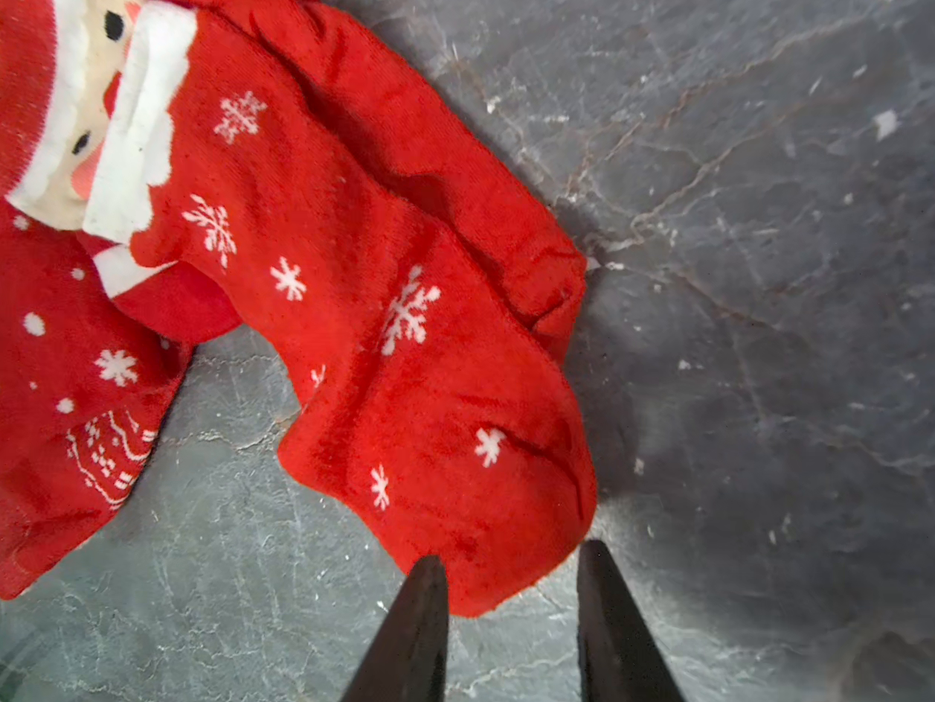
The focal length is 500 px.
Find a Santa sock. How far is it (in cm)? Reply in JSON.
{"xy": [18, 368], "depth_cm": 17.1}
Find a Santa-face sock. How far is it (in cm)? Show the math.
Position in the image: (439, 436)
Opposite edges: (128, 60), (550, 569)
Size in pixels = √((550 − 128)² + (569 − 60)²) = 661 px
Physical size ≈ 18.4 cm
Distance = focal length × physical size ÷ size in pixels = 500 × 18.4 ÷ 661 = 13.9 cm
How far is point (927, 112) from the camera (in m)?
0.095
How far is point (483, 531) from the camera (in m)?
0.120
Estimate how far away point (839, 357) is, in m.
0.103
